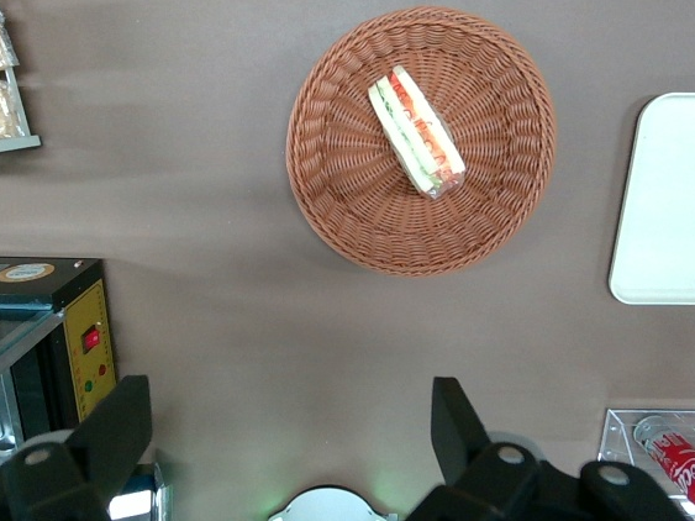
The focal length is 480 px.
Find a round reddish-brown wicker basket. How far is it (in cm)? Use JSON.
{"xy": [340, 175], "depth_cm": 57.7}
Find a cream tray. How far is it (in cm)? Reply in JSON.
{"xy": [678, 200], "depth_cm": 59.0}
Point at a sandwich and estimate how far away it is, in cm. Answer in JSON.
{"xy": [417, 136], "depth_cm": 47.9}
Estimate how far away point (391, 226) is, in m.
0.59
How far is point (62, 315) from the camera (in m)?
0.53
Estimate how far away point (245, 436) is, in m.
0.70
